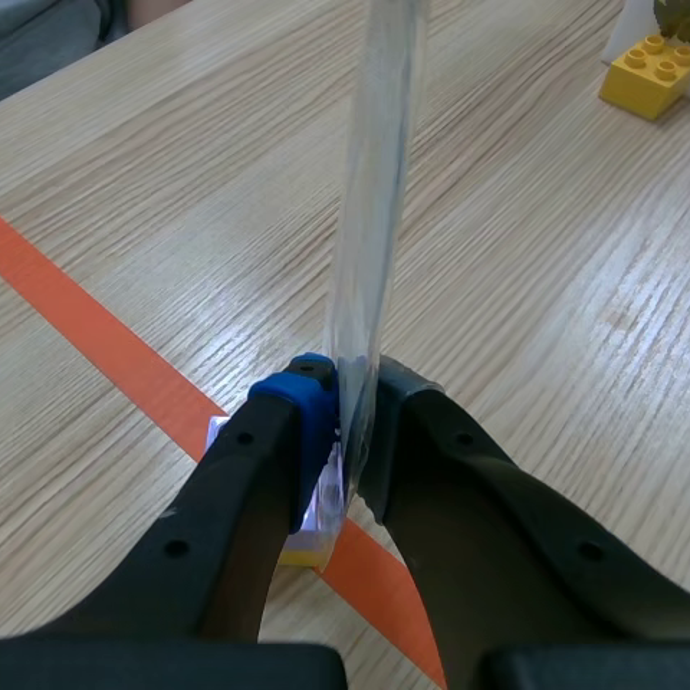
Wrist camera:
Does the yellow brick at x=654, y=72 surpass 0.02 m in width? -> yes
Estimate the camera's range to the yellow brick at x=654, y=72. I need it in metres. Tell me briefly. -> Along the camera's viewing axis, the yellow brick at x=654, y=72 is 0.279 m out.
